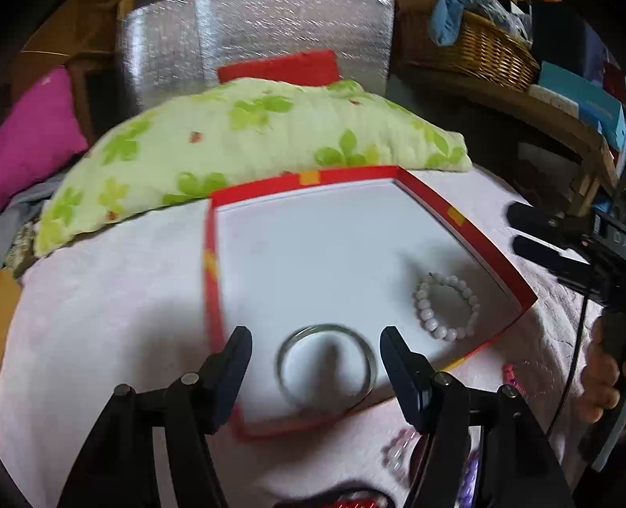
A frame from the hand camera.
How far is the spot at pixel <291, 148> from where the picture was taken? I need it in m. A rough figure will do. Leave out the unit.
0.33
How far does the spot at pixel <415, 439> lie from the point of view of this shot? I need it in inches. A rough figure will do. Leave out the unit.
4
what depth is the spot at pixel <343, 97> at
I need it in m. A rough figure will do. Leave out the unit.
0.37
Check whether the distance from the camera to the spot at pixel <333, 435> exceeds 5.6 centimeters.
yes
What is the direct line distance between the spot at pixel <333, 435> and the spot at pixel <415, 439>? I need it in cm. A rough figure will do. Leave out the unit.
5
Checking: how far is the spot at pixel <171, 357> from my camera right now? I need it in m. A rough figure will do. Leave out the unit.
0.15
